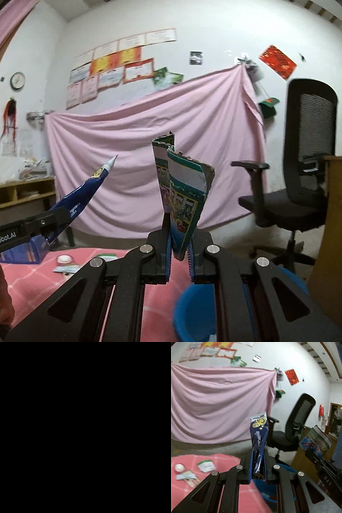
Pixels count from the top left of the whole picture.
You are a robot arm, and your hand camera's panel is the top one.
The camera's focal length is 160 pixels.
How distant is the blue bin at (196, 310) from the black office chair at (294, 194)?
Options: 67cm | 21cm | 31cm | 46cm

46cm

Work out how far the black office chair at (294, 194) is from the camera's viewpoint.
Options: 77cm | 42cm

42cm

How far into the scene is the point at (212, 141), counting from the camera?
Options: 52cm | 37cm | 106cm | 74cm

106cm

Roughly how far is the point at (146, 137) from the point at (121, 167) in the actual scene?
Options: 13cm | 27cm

27cm

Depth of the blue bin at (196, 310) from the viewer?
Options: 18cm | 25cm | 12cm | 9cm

25cm

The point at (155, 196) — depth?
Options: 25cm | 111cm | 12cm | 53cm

111cm

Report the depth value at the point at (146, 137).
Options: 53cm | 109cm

109cm

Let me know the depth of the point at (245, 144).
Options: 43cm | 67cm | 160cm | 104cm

104cm

